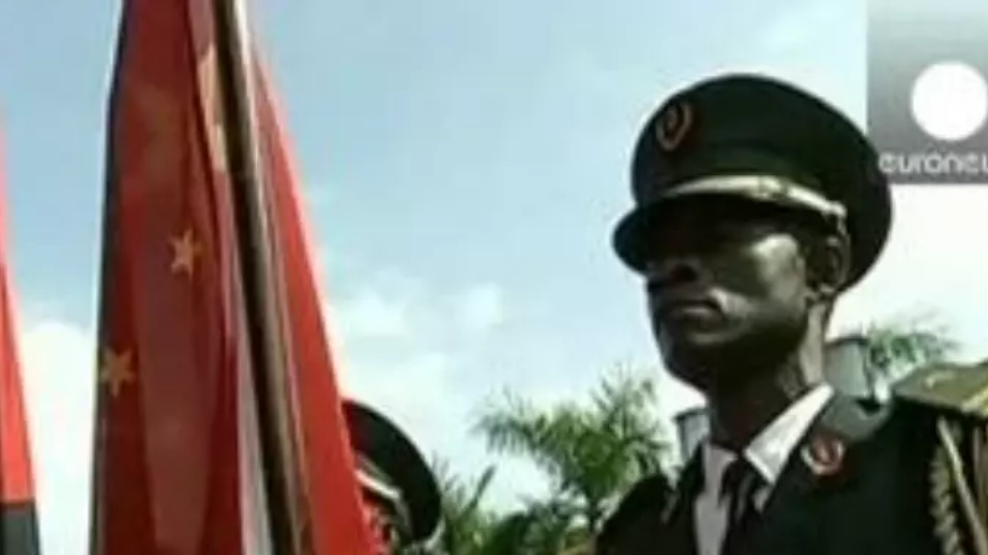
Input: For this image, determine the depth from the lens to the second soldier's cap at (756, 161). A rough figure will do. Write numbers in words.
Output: four hundred eight centimetres
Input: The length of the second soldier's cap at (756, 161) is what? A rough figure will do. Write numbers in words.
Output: twenty-six centimetres
